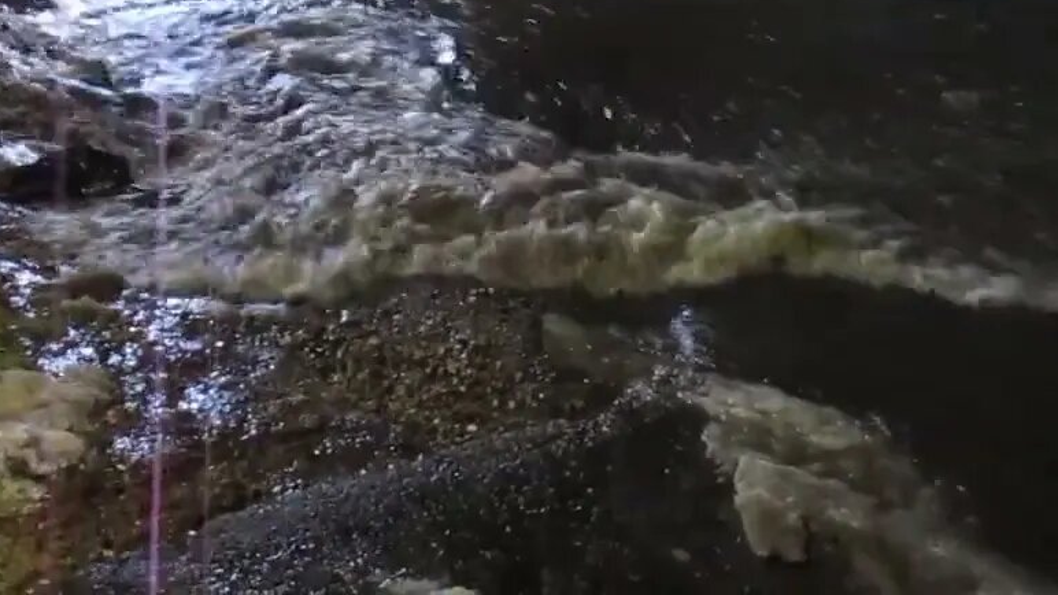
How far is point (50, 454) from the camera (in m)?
3.932
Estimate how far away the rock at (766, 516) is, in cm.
359.2
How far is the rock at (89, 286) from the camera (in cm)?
501.6
